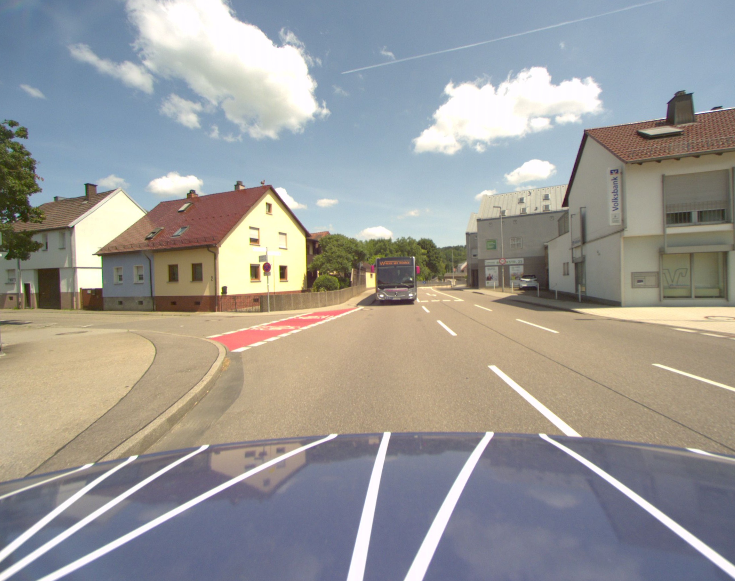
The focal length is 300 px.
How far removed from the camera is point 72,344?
362 inches

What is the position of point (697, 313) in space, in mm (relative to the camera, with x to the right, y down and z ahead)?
(12421, 860, 10601)

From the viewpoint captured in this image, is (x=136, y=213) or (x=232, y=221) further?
(x=136, y=213)

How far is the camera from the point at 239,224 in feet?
70.3

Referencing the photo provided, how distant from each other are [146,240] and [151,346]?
751 inches

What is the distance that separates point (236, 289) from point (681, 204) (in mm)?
23893

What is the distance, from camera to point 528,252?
3308 cm

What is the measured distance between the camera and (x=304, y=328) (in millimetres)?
11563

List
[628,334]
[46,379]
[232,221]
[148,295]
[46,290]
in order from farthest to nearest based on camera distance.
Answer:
[46,290] → [148,295] → [232,221] → [628,334] → [46,379]

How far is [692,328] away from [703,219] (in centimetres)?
593

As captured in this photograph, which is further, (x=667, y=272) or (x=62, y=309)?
(x=62, y=309)

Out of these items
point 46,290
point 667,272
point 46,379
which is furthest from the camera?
point 46,290

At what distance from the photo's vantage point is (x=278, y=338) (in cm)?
962

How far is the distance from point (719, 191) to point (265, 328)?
18.6m

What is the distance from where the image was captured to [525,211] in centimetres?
3477

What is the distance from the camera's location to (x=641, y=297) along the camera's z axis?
12.1 m

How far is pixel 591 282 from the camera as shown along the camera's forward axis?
16.1 meters

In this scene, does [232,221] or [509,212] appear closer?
[232,221]

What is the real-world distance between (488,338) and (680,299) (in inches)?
414

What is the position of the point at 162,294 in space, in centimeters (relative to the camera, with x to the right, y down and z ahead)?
(-1426, 21, 2231)

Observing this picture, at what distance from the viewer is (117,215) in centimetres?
2852

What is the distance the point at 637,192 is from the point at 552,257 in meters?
14.9

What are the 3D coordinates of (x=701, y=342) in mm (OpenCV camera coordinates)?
(8046, 1250, 6811)
